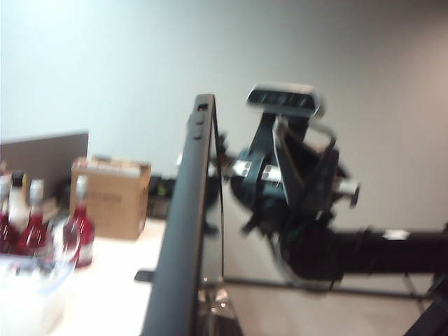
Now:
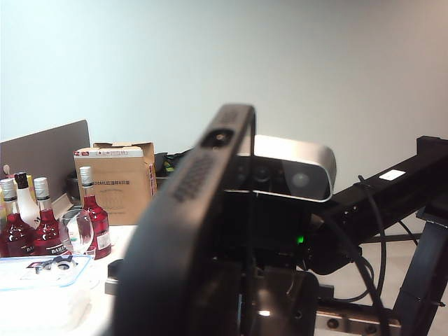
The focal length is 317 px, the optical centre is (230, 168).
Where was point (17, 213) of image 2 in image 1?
[7, 211]
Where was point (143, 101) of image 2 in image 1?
[149, 123]
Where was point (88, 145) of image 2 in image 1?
[85, 157]
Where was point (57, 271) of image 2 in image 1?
[37, 277]
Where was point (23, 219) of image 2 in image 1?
[11, 217]
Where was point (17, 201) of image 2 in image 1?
[8, 199]
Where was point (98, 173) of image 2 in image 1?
[93, 185]
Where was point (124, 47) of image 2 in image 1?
[140, 71]
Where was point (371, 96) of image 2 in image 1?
[365, 155]
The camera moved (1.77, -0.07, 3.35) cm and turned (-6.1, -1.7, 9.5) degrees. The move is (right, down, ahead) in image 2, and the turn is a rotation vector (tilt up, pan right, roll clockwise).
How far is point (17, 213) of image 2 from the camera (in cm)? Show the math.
Match in image 1: (7, 211)
Lens distortion: small
With the camera's turn undone = (7, 211) rotated by (6.1, 1.7, -9.5) degrees = (31, 211)
Disparity in x = 31 - 17 = 14 px
Pixels from centre = 31 - 230 = -199 px
Depth = (focal length · move right - pixels from centre · move ahead) / disparity = (317 · 1.77 - (-199) · 3.35) / 14 = (561.09 - (-666.65)) / 14 = 1227.74 / 14 = 87.7 cm
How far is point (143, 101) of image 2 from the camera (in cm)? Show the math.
Match in image 1: (149, 123)
Lens distortion: small
With the camera's turn undone = (149, 123) rotated by (6.1, 1.7, -9.5) degrees = (148, 102)
Disparity in x = 148 - 143 = 5 px, too small to triangulate
Depth by eye ≈ 169.6 cm
